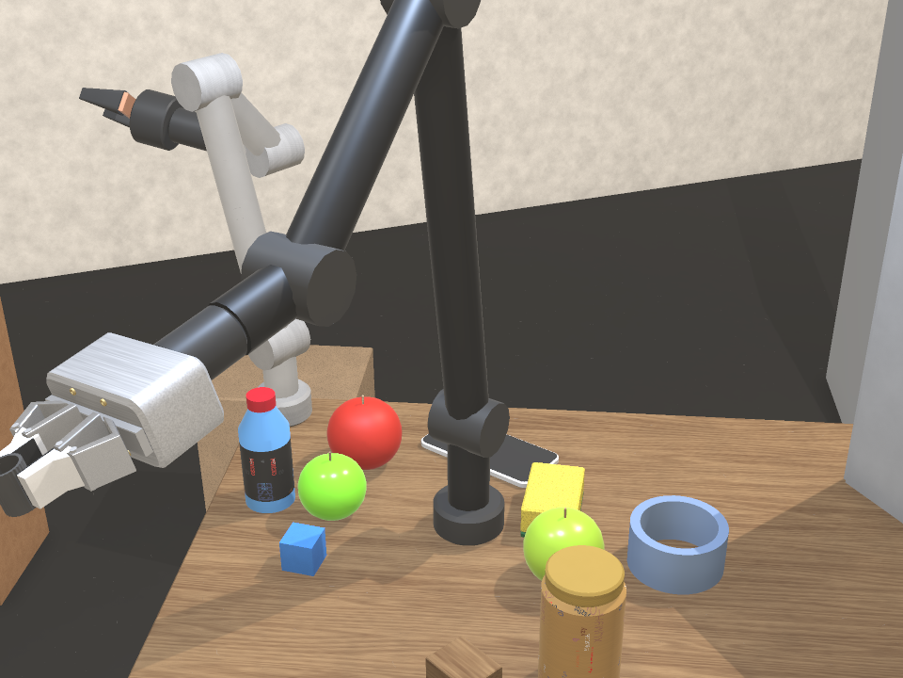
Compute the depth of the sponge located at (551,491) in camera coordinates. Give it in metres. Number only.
1.22

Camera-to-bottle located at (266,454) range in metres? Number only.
1.22

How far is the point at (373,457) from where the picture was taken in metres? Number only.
1.29

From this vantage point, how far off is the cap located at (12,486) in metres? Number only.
0.69

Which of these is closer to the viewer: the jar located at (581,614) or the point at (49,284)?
jar located at (581,614)

